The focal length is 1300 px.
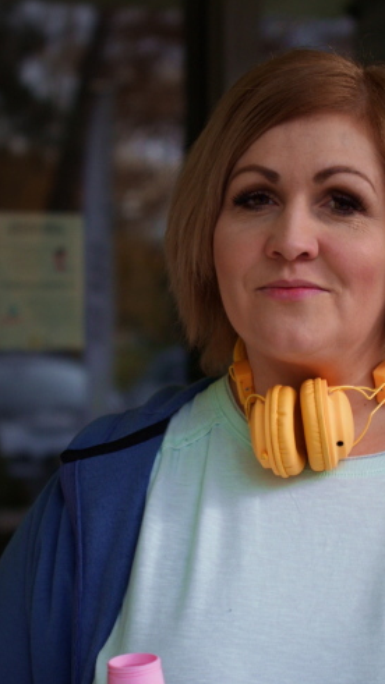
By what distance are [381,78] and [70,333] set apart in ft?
7.91

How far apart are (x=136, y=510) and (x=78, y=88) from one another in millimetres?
2637

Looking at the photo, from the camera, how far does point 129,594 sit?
5.03 feet

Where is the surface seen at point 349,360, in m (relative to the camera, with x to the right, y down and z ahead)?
(0.20, 0.02, 1.63)

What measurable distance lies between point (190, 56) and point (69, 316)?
87cm

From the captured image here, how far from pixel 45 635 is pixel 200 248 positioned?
0.54 meters

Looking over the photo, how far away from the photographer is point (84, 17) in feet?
13.1

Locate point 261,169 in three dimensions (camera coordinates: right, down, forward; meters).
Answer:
(0.09, -0.21, 1.61)

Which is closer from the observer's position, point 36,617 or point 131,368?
point 36,617

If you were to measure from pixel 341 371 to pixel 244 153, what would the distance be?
298mm

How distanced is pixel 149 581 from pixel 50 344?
2470mm

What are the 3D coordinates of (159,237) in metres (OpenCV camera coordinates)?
(-0.10, -0.32, 4.04)

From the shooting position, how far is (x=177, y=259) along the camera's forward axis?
1789mm

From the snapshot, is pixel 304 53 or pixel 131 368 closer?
pixel 304 53

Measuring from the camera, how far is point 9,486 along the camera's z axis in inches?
154

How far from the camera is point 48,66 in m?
3.99

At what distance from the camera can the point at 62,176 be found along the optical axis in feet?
13.1

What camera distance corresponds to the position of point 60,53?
4.00 meters

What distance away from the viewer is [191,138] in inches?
156

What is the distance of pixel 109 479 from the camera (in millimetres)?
1610

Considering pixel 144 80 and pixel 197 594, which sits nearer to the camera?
pixel 197 594
